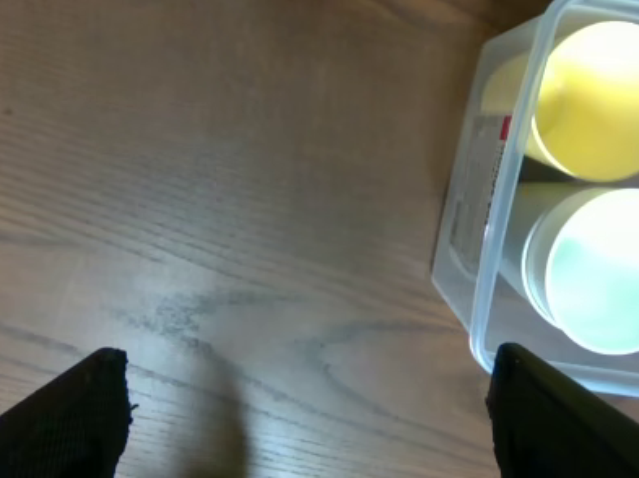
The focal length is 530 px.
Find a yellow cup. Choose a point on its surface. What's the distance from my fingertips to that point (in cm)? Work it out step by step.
Where the fingertips would meet: pixel (293, 373), depth ≈ 9.5 cm
Yellow cup: pixel (607, 122), depth ≈ 28.6 cm
Forward = object depth - fingertip depth = 28.6 - 9.5 = 19.1 cm
Right of the fingertips ≈ 16.9 cm
Down from the fingertips ≈ -6.8 cm
Total distance = √(forward² + right² + down²) = √(19.1² + 16.9² + (-6.8)²) = 26.4 cm
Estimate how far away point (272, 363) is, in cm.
34.6
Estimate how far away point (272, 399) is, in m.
0.35
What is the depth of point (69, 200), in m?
0.32
